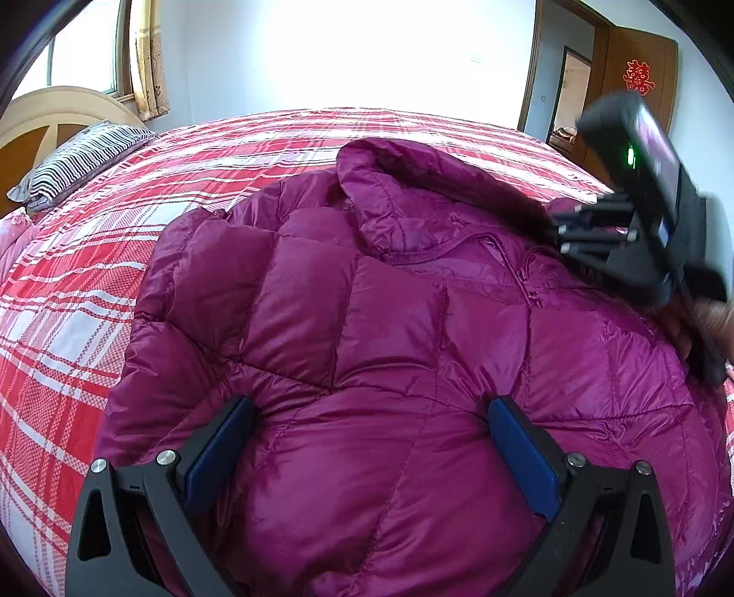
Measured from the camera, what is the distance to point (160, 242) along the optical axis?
11.9 centimetres

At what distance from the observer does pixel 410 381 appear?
4.06 inches

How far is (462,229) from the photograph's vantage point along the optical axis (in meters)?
0.17

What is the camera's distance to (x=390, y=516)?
0.220 feet

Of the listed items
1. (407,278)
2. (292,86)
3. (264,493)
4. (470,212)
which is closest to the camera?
(264,493)

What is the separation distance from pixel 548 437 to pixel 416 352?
59 mm

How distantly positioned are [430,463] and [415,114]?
110.9cm

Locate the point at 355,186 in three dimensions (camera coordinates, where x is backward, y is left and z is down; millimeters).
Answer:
(-159, 8, -79)

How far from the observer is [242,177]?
11.53 inches

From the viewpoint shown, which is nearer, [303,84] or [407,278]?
[407,278]

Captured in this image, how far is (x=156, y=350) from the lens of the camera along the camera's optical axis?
88mm

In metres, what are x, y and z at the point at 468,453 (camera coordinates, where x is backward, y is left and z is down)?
(-0.085, -0.034, 0.047)

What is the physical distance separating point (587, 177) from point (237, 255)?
801mm

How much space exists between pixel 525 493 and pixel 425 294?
9.4cm

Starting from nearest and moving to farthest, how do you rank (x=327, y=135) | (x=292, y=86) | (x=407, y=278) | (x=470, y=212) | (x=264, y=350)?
(x=264, y=350) < (x=407, y=278) < (x=470, y=212) < (x=327, y=135) < (x=292, y=86)

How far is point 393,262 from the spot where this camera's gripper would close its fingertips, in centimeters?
6.6

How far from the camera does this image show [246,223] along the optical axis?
16.2cm

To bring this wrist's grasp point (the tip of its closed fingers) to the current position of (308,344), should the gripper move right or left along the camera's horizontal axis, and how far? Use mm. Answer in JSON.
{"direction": "left", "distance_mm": 23}

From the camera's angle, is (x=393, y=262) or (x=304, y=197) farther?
(x=304, y=197)

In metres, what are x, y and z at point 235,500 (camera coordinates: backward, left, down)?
(-0.073, 0.045, 0.062)

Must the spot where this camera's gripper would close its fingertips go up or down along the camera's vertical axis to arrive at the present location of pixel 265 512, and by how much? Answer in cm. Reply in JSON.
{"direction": "down", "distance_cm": 2.6}

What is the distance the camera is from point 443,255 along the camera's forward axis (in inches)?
6.09

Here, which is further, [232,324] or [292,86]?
[292,86]

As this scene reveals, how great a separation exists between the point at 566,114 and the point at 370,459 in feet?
15.92

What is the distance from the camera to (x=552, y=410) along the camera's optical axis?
9.5 cm

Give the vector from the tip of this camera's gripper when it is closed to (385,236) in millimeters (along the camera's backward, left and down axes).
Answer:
(-16, -9, -77)

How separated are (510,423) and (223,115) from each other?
2.33m
